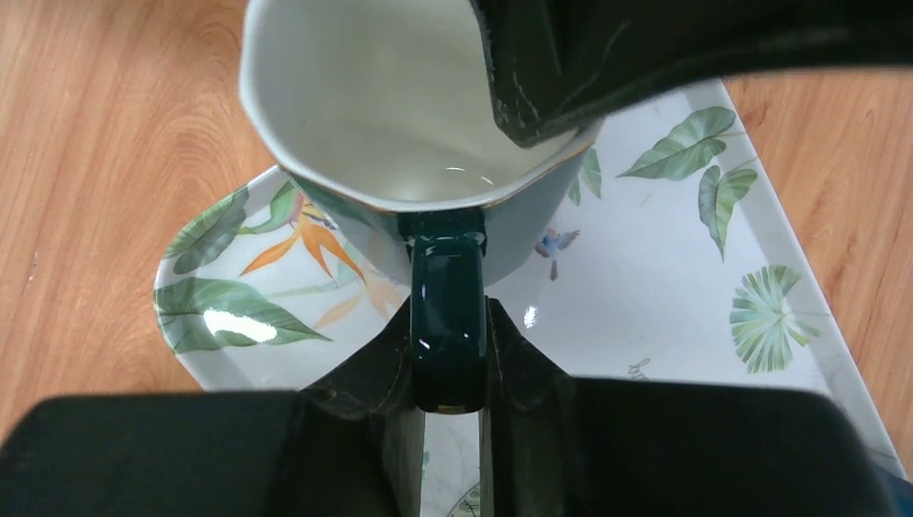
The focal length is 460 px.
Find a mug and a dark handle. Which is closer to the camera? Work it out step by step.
Mug: pixel (371, 108), depth: about 14.2 cm
Dark handle: pixel (448, 293), depth: about 9.6 cm
Comparison: 9.6 < 14.2
Closer: dark handle
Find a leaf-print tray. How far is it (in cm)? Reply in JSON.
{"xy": [663, 290], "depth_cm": 27.2}
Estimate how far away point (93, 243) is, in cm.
20.3
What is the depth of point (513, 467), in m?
0.070
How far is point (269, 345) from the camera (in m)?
0.221
